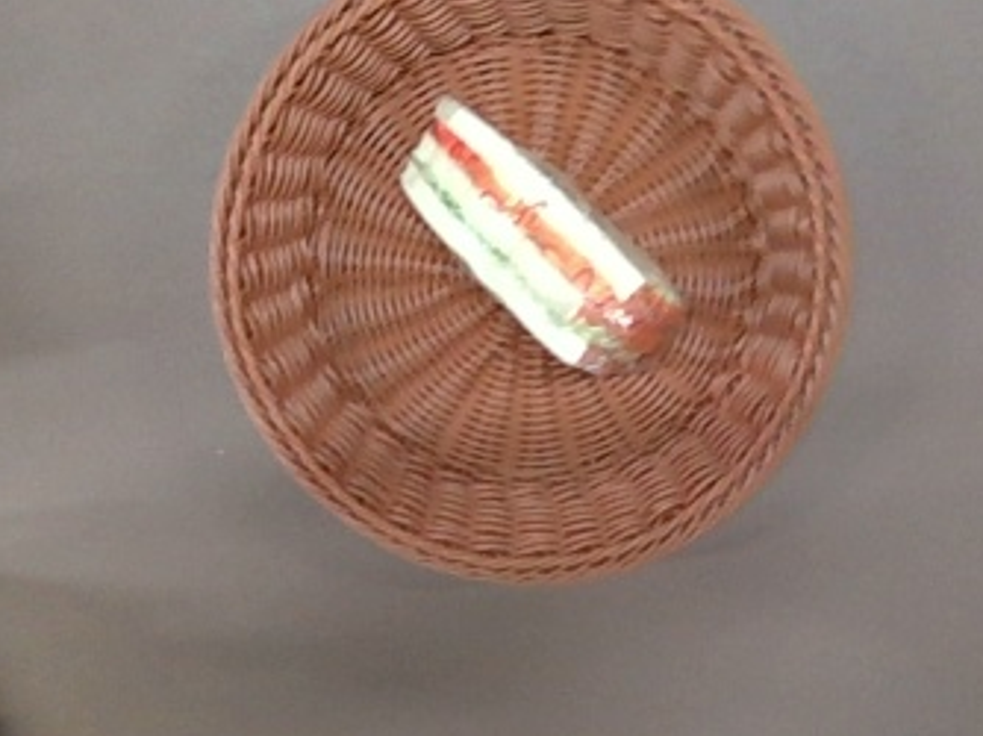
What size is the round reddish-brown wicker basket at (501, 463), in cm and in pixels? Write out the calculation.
Physical size ≈ 28.9 cm
Opposite edges: (306, 29), (757, 481)
Size in pixels = √((757 − 306)² + (481 − 29)²) = 639 px
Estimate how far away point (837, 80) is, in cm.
54.7
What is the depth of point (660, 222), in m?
0.553
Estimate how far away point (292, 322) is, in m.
0.563
